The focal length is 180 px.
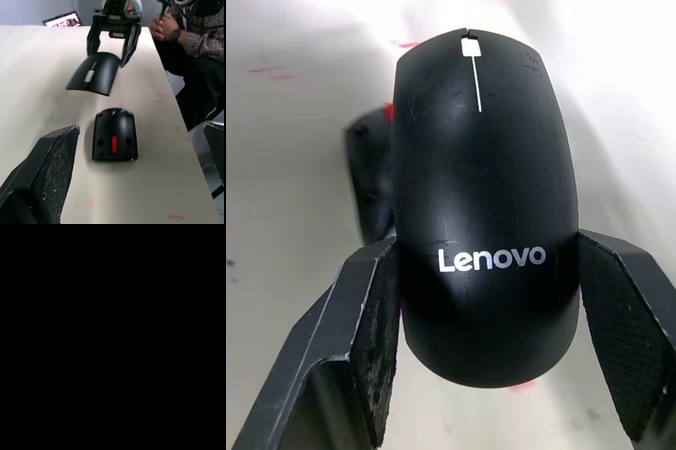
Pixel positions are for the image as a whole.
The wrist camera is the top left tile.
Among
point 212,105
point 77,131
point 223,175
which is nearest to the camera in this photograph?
point 223,175

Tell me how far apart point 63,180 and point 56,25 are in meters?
1.119

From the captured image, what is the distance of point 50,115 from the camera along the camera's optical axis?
0.315 metres

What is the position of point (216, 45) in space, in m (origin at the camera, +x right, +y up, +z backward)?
(0.460, 0.295, -0.769)

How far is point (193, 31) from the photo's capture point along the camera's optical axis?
83.8 cm

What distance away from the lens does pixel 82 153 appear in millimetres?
250

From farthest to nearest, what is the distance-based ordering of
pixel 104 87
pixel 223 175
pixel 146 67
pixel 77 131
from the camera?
pixel 146 67 > pixel 104 87 > pixel 77 131 > pixel 223 175

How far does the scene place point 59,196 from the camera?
0.074 meters

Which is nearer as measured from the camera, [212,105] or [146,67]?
[146,67]

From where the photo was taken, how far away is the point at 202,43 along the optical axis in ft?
2.617

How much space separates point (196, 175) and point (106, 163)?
0.111m

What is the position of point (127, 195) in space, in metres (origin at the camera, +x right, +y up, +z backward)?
(0.017, -0.091, -0.199)

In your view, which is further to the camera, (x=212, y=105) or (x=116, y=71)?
(x=212, y=105)

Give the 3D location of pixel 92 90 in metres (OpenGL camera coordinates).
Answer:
(-0.023, 0.025, -0.217)

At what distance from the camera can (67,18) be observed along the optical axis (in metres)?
1.090

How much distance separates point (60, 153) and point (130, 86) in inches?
12.14

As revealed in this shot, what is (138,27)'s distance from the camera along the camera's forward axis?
0.286m

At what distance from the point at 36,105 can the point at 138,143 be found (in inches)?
7.87

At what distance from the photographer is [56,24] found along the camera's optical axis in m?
1.037

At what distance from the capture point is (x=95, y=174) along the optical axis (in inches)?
8.78

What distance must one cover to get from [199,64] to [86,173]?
0.754 metres

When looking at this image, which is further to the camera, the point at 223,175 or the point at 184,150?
the point at 184,150

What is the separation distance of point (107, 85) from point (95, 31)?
12.3 cm
